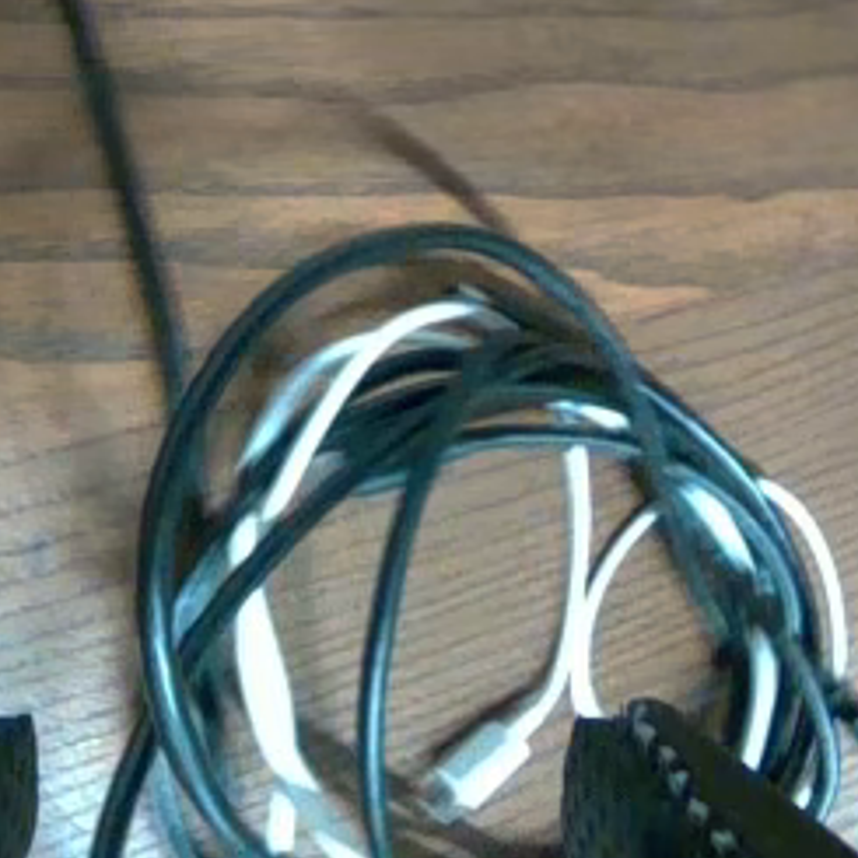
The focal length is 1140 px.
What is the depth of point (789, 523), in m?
0.28
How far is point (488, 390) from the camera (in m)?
0.22
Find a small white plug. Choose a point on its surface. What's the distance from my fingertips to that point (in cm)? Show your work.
Where the fingertips would meet: pixel (290, 771), depth ≈ 9.5 cm
Small white plug: pixel (485, 758), depth ≈ 23.3 cm
Ahead = object depth - fingertip depth = 23.3 - 9.5 = 13.8 cm
Right of the fingertips ≈ 3.9 cm
Down from the fingertips ≈ 4.6 cm
Straight-line distance = √(ahead² + right² + down²) = √(13.8² + 3.9² + 4.6²) = 15.1 cm
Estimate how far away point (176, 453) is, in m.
0.20
